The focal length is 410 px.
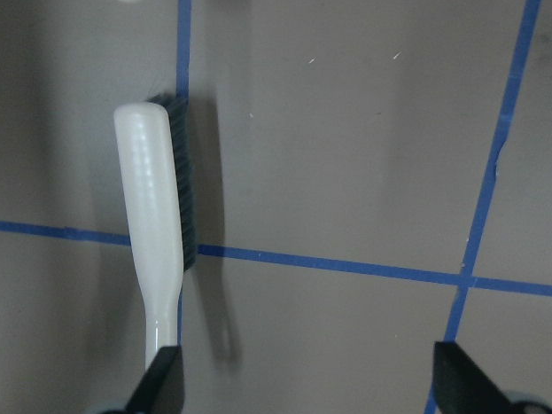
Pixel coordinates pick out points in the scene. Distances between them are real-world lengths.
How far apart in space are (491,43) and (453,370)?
25.0 cm

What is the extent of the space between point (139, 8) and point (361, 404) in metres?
0.389

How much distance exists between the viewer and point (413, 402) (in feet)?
1.246

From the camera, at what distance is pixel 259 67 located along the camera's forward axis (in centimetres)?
30.7

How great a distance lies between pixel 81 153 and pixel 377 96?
243 millimetres

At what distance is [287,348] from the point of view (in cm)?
37.6

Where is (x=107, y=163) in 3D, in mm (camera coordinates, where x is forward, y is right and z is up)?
(341, -140, 36)

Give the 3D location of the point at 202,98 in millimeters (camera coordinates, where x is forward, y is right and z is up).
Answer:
(318, -57, 84)

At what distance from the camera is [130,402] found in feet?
0.366

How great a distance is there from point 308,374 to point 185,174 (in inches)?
8.49

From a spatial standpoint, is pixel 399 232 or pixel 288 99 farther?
pixel 399 232

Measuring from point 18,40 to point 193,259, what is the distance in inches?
8.68

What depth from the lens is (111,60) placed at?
31.6cm

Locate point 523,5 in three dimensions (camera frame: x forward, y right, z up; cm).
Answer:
(27.9, 17.1, 14.0)

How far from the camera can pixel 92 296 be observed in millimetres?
380

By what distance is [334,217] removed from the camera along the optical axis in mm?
336

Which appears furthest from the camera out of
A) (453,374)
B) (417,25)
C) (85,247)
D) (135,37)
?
(85,247)

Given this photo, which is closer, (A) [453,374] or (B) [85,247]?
(A) [453,374]

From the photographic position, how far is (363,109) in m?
0.309

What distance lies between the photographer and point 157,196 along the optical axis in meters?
0.285

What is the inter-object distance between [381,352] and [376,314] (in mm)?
39

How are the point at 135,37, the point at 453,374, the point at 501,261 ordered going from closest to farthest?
the point at 453,374 → the point at 135,37 → the point at 501,261

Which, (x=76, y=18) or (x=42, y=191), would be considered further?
(x=42, y=191)
